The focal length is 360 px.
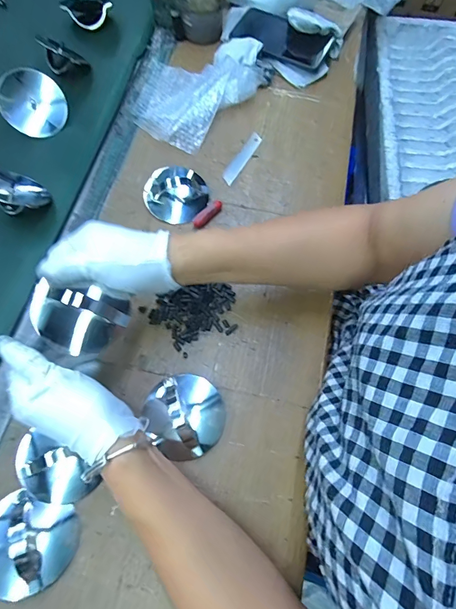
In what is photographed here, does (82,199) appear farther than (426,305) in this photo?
Yes

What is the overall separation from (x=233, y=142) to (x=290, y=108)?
0.119m

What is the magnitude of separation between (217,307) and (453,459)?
0.294 metres

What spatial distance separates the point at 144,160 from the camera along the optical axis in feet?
1.681

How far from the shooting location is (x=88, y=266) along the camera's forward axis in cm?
31.4

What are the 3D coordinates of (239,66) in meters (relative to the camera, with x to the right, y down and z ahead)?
(0.017, -0.349, 0.534)

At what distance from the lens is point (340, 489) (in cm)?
22.6

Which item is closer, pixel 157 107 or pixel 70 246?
pixel 70 246

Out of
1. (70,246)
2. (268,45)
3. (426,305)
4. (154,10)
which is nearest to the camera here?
(426,305)

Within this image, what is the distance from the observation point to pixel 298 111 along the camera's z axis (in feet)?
1.862

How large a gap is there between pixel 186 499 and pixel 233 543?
51 millimetres

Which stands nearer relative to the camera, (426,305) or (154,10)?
(426,305)

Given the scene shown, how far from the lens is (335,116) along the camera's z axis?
0.575 meters

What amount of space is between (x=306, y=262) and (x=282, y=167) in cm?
23.2

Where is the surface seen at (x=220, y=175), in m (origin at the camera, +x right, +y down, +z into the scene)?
(-0.011, -0.181, 0.512)

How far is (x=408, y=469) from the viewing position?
0.182m

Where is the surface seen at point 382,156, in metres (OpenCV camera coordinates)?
(0.269, -0.257, 0.633)

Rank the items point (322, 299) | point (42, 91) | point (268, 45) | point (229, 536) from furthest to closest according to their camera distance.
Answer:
point (268, 45) > point (42, 91) > point (322, 299) > point (229, 536)

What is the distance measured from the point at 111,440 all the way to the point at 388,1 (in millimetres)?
864

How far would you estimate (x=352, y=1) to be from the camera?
0.670 m

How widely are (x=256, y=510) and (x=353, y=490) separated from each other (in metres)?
0.173

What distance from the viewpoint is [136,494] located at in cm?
27.9

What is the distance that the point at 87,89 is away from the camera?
0.576 m
